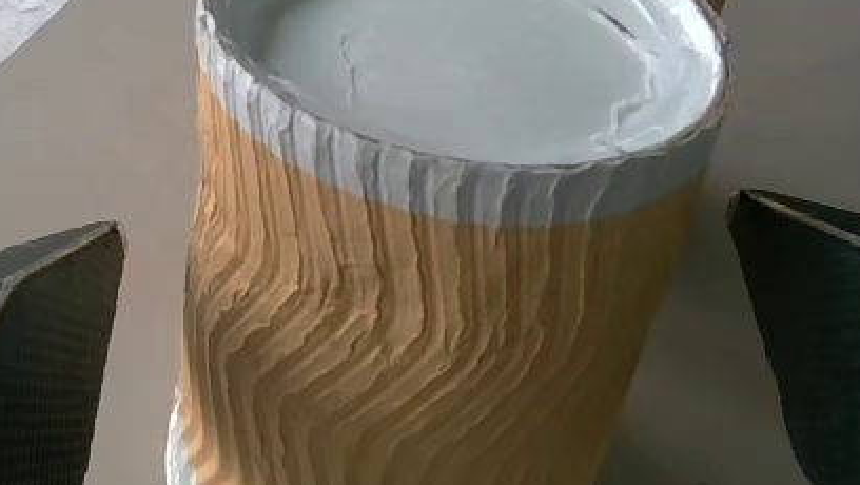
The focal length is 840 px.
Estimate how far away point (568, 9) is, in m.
0.095
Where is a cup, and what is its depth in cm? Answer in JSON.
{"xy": [462, 93], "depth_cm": 7.9}
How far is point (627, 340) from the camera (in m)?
0.087
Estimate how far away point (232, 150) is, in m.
0.078
